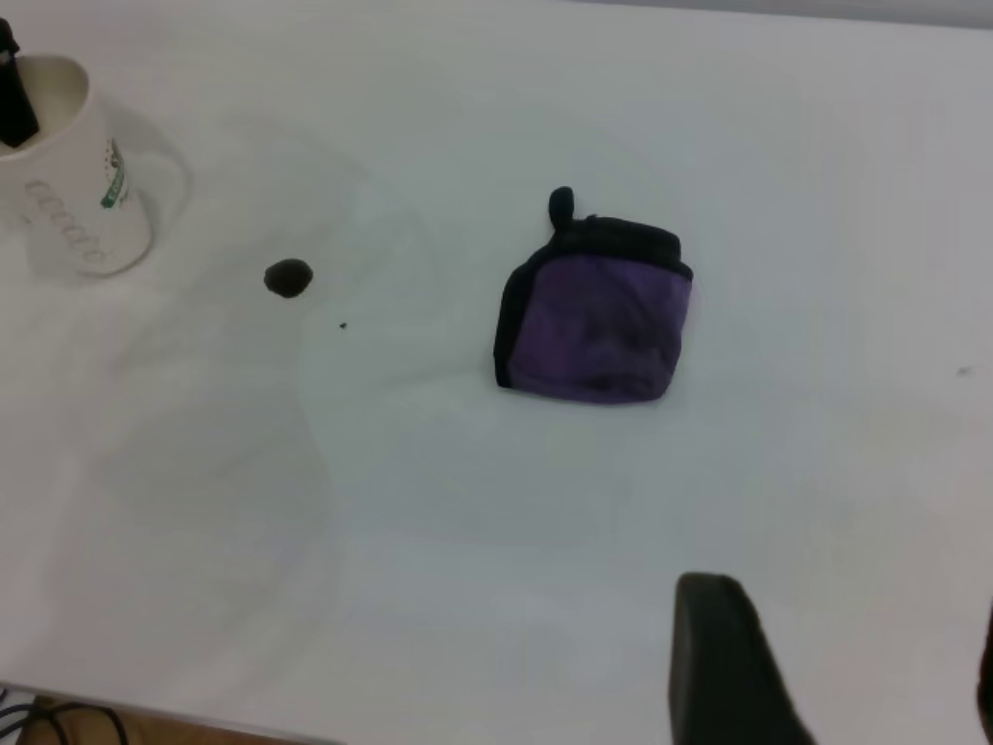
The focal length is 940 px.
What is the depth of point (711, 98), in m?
0.682
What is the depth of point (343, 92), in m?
0.707
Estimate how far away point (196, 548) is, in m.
0.512
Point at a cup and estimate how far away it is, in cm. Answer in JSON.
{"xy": [70, 163], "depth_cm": 54.2}
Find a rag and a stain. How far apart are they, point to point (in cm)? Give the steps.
Rag: at (596, 320), depth ≈ 55.9 cm
Stain: at (287, 278), depth ≈ 61.3 cm
Gap in the image plane ≈ 19.7 cm
Depth gap = 61.3 − 55.9 = 5.4 cm
Total distance = √(gap in the image plane² + depth gap²) = √(19.7² + 5.4²) = 20.4 cm
